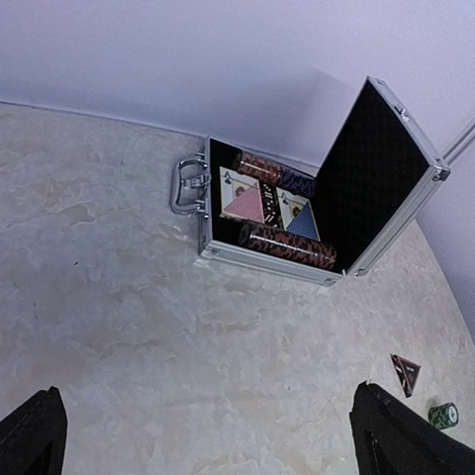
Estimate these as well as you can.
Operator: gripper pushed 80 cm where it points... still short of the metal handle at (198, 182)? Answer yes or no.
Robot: No.
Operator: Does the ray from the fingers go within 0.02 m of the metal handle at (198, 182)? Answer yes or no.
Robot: No.
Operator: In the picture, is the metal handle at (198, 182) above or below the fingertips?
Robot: Above.
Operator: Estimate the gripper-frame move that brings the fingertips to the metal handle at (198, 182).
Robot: 0.5 cm to the left, 4.9 cm down, 38.1 cm forward.
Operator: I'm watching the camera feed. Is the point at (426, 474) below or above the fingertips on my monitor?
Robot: Below.
